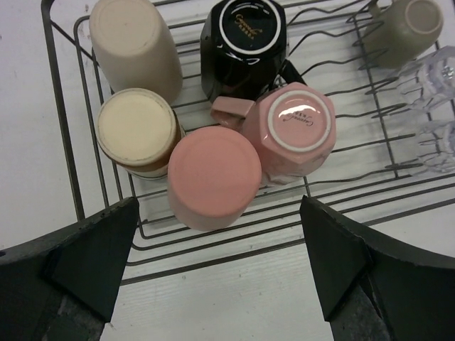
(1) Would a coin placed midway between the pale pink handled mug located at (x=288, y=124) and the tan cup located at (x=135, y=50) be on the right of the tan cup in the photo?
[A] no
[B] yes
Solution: [B]
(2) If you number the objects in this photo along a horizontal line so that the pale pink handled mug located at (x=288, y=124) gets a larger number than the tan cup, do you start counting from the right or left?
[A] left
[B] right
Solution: [A]
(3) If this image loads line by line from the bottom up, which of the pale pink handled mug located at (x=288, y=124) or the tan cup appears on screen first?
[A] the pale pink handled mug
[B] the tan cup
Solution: [A]
